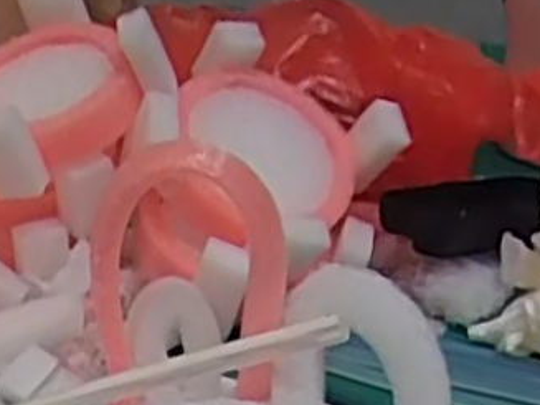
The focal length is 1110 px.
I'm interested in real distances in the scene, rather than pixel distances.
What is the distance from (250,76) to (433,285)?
140mm

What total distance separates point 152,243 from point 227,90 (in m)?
0.090

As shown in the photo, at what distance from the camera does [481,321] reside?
55.5cm

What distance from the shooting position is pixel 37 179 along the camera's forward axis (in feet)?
1.681

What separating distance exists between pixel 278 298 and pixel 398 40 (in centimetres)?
19.0

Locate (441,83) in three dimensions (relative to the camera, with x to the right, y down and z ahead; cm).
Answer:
(8.7, -6.1, 57.6)

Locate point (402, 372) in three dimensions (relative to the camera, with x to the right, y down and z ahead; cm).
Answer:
(5.4, 6.9, 46.2)

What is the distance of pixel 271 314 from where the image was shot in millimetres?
475

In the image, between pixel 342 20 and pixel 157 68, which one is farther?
pixel 342 20

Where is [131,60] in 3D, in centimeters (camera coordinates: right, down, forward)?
(-6.6, -6.8, 52.7)

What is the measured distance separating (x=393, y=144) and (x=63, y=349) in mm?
193

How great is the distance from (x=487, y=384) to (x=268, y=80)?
186 mm

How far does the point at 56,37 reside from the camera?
22.94 inches

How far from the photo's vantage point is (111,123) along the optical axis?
0.543m

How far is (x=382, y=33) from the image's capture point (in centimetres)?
60.0

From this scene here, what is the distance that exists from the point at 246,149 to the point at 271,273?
0.354 ft

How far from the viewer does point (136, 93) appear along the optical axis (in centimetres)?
53.2

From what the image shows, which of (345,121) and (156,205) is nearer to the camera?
(156,205)

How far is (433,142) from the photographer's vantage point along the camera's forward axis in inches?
24.31

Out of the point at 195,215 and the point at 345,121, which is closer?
the point at 195,215

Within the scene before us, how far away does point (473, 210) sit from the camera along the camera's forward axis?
60.9 centimetres
